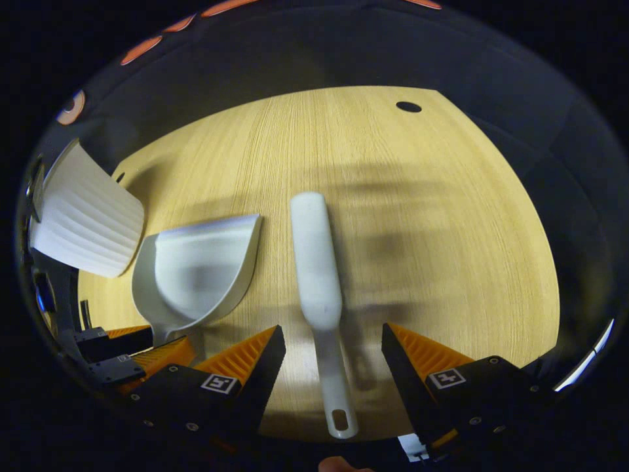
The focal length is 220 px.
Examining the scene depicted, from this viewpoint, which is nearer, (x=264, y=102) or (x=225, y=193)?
(x=225, y=193)

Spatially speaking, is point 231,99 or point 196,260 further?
point 231,99

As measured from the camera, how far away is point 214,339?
19.7cm

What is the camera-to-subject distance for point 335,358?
5.59 inches

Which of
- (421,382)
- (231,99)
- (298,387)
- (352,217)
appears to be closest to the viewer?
(421,382)

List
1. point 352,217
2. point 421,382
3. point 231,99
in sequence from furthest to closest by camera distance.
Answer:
point 231,99 → point 352,217 → point 421,382

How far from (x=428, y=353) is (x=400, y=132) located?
1.170ft

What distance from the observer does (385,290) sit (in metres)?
0.195

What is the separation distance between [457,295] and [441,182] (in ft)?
0.560

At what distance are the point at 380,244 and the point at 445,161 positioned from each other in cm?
19.5

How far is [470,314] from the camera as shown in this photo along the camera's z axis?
6.40 inches

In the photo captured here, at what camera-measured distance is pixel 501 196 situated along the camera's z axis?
0.213m

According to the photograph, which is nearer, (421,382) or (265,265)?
(421,382)

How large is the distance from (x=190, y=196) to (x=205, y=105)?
0.359 meters

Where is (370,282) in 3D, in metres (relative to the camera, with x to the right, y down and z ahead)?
(0.056, 0.053, 0.202)

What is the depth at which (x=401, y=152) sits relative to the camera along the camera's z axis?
27.4 centimetres

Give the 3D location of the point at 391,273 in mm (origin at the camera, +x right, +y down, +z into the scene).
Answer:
(79, 44, 201)

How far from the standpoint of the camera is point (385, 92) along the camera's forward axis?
385 mm

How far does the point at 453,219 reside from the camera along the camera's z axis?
0.705ft

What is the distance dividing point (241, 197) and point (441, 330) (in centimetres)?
30.9

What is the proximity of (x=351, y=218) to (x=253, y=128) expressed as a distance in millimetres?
314

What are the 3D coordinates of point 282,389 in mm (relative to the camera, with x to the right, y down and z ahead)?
(-36, 182, 161)

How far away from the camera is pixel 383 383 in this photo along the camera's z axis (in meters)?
0.151
